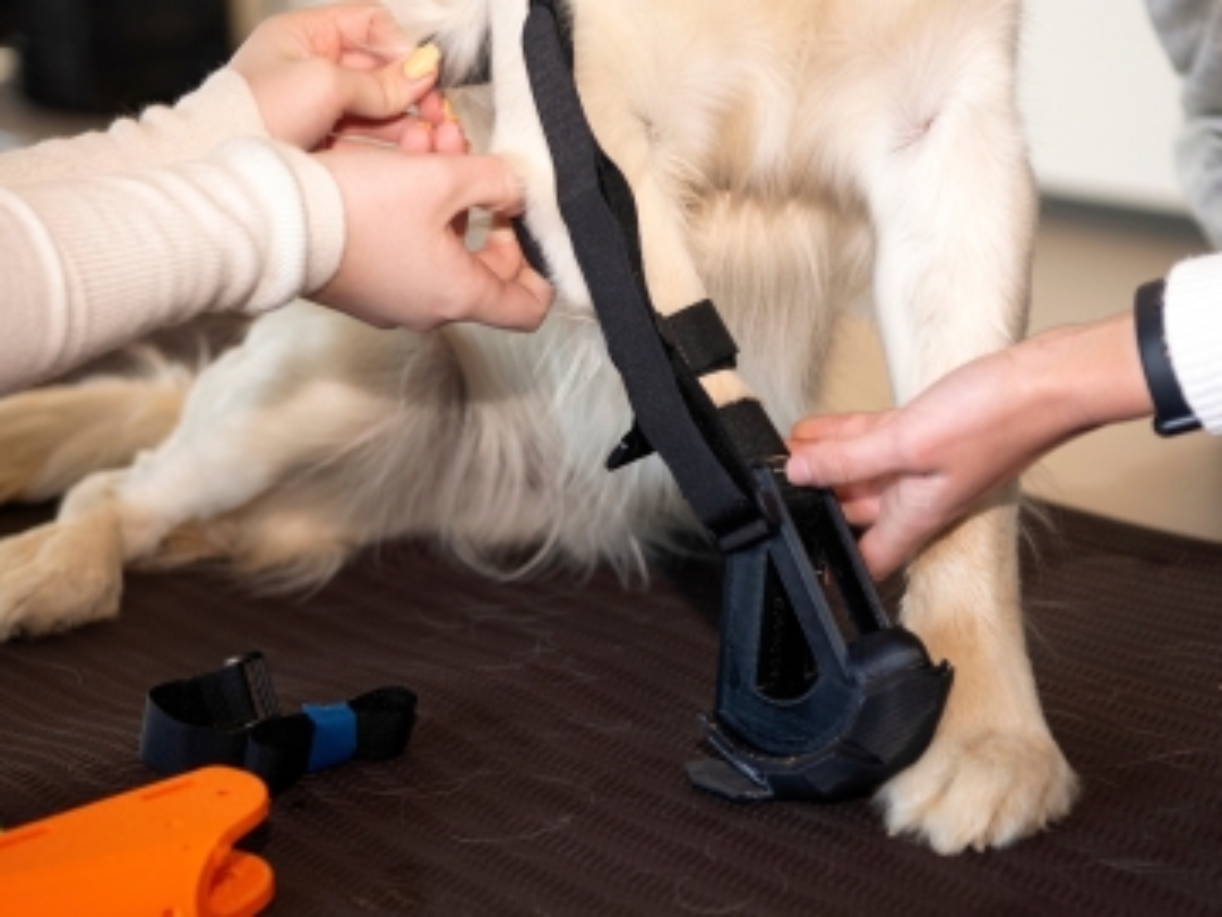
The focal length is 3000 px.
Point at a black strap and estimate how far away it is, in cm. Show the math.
Pixel: (263, 728)
Endpoints: (144, 725), (409, 728)
Size in the image = √((409 − 144)² + (728 − 725)²) = 265 px
True size ≈ 9.5 cm
Depth = focal length × true size ÷ size in the image = 3000 × 9.5 ÷ 265 = 107.5 cm
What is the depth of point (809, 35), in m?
1.162
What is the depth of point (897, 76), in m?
1.160
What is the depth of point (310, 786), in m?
1.074
